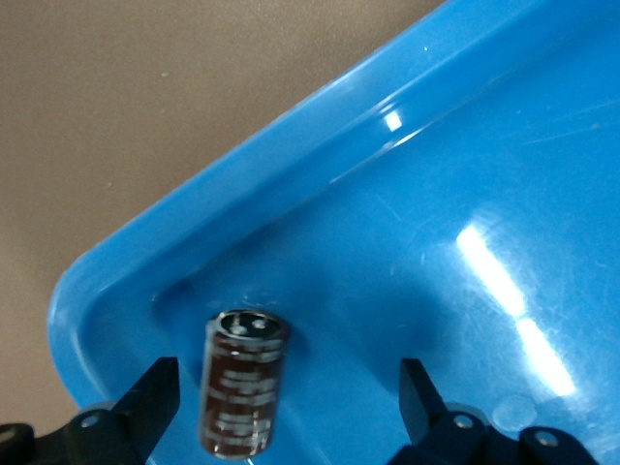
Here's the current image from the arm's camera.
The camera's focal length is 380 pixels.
Along the optical axis, what's the offset from the spot at (476, 51) to the blue tray near (455, 164) in inches? Tell me briefly.
1.2 inches farther.
If I'm looking through this camera, how far away is the capacitor near (244, 383) in inches? Tell me briefly.
Estimated at 4.9 inches.
How far is it from the blue tray near (455, 164) over to the capacitor near (244, 383) in inches? Tell me briefly.
Just about 4.1 inches.
